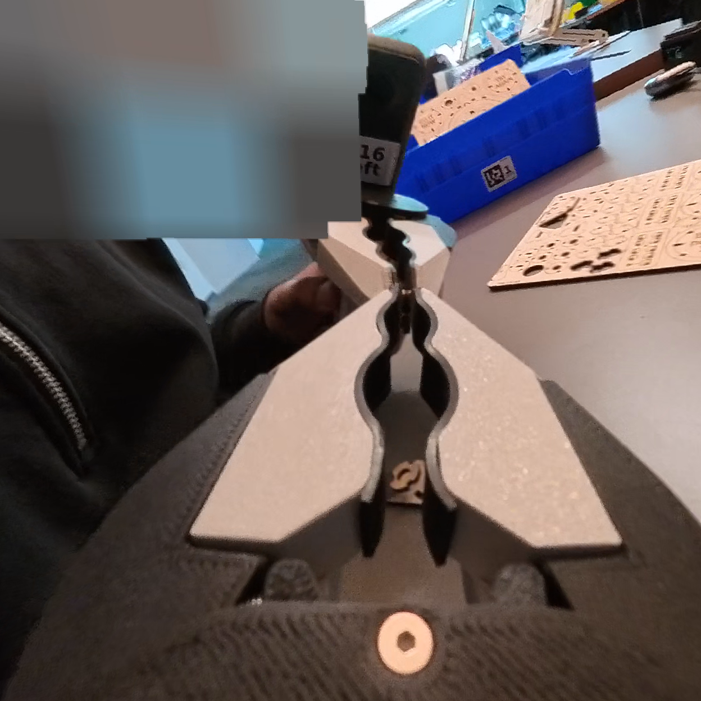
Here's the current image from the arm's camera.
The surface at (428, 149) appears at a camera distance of 51.7 centimeters.
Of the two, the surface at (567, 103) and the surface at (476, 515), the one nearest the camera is the surface at (476, 515).
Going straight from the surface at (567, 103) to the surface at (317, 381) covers 56.4 centimeters.
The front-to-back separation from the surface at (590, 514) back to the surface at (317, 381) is 3.1 centimeters.
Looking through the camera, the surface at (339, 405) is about 8.9 centimeters away.
